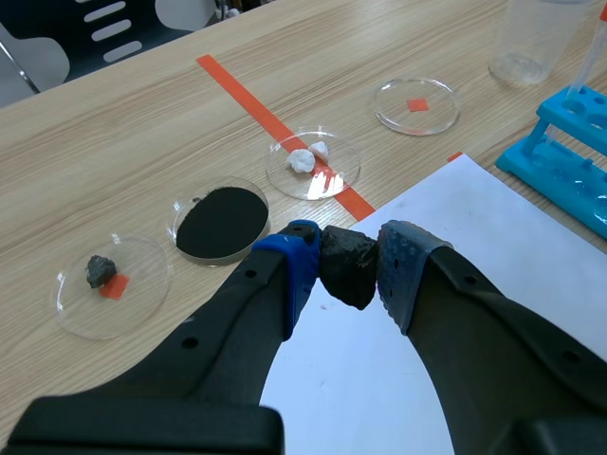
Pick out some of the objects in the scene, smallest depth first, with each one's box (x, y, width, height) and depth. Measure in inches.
1. white paper sheet: [262, 155, 345, 300]; 10.0 in
2. clear petri dish: [52, 234, 119, 105]; 11.4 in
3. orange tape strip: [99, 274, 31, 26]; 11.7 in
4. blue test tube rack: [496, 86, 111, 152]; 12.8 in
5. black powder: [176, 187, 92, 72]; 12.9 in
6. clear petri dish: [167, 176, 103, 90]; 12.9 in
7. orange tape strip: [196, 55, 179, 166]; 13.2 in
8. white chunk: [286, 149, 29, 24]; 13.8 in
9. clear petri dish: [266, 126, 94, 74]; 14.1 in
10. white chunk: [308, 141, 20, 21]; 14.2 in
11. clear plastic cup: [489, 0, 104, 83]; 14.9 in
12. clear petri dish: [373, 78, 87, 58]; 16.2 in

